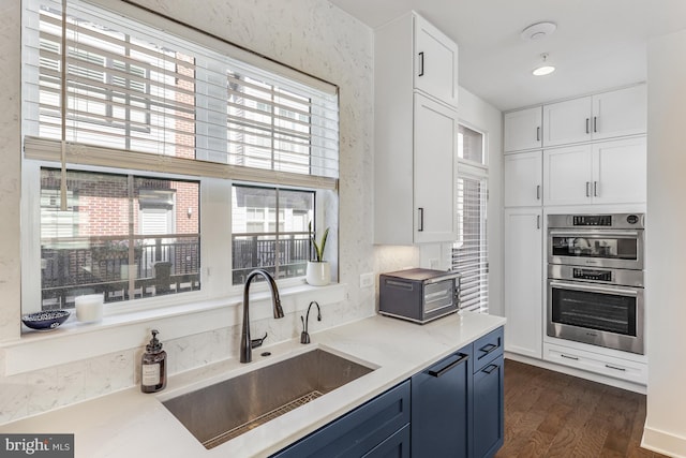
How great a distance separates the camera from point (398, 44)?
2129mm

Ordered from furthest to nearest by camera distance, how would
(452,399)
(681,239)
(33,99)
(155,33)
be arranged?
(681,239), (452,399), (155,33), (33,99)

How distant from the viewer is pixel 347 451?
1.19 m

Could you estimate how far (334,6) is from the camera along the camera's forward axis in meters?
2.01

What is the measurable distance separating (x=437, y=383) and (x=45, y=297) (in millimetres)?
1560

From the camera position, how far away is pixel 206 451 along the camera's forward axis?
3.09 ft

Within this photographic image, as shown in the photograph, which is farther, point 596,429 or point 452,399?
point 596,429

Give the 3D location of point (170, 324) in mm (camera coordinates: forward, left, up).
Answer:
(1373, 655, -363)

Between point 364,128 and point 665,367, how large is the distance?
245 centimetres

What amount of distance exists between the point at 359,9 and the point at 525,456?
2.88m

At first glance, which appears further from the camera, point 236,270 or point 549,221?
point 549,221

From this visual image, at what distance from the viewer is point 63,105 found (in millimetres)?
1154

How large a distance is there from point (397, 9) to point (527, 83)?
64.6 inches

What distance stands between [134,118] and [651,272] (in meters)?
3.04

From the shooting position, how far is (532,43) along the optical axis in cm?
241

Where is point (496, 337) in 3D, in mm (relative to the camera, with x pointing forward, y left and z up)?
(2121, -905, -637)

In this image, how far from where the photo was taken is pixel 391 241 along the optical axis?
216 cm

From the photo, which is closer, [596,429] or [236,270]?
[236,270]

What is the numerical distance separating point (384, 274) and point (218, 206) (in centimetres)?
112

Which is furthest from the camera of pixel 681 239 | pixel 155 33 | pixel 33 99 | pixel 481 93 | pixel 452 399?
pixel 481 93

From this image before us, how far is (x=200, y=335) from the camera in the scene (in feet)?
4.84

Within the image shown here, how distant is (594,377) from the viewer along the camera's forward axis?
10.8ft

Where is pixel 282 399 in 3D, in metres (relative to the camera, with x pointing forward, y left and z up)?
(1.58, 0.26, -0.75)
